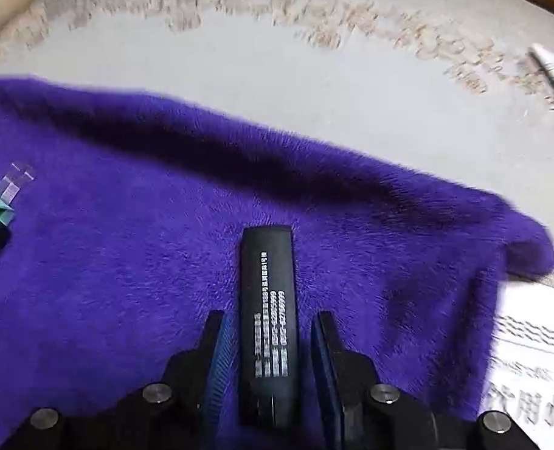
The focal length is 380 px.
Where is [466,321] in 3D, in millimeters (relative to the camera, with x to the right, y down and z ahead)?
(67, 34, 118)

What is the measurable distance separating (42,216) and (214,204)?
0.300 ft

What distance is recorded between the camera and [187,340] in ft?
0.45

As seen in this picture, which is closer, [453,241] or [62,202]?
[453,241]

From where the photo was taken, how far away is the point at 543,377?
13.2cm

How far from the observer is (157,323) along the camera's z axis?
0.463 feet

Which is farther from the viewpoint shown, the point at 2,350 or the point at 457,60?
the point at 457,60

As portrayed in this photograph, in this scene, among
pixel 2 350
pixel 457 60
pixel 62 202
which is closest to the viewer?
pixel 2 350

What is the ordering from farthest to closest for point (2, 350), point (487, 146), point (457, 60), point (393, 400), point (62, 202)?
point (457, 60) → point (487, 146) → point (62, 202) → point (2, 350) → point (393, 400)

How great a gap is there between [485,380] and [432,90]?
0.19 metres

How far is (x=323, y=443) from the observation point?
0.388ft

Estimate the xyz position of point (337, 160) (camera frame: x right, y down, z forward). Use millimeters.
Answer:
(24, -25, 145)

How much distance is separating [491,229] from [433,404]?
0.217ft

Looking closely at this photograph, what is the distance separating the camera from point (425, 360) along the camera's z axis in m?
0.13

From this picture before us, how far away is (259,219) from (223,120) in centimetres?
4.6

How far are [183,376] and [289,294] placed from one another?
63 mm

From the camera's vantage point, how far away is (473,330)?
113mm

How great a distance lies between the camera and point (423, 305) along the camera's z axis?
0.13m

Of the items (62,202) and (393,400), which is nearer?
(393,400)

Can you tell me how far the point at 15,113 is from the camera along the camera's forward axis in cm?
18.6

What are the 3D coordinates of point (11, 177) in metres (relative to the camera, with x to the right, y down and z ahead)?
(-0.154, -0.028, 0.177)

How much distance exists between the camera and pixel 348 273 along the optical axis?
15.0cm
